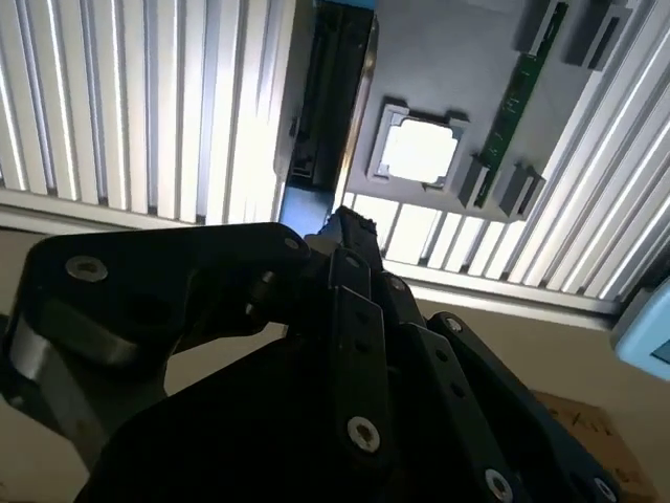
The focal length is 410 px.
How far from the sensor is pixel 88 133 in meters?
0.310

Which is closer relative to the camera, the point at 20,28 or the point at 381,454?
the point at 381,454

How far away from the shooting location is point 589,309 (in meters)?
0.404

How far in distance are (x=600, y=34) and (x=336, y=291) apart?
10.54 inches

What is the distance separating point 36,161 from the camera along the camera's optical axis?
0.322m

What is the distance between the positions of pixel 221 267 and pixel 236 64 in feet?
0.794

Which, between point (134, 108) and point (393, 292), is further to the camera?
point (134, 108)

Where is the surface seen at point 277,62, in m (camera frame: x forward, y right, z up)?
(0.284, -0.040, 0.133)

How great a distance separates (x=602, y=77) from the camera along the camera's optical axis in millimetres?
290

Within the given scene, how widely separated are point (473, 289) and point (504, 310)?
0.038m

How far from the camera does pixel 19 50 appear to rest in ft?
0.917

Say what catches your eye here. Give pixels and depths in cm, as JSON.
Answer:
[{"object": "green memory stick", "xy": [513, 104], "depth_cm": 27.9}]

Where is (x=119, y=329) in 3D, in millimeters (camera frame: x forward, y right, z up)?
(63, -33, -12)

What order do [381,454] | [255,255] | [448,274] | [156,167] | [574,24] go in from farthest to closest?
[448,274], [156,167], [574,24], [255,255], [381,454]

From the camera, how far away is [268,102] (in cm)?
29.8

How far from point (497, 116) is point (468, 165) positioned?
1.54 inches

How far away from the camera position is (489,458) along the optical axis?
6.7 cm

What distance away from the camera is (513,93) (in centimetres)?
28.0
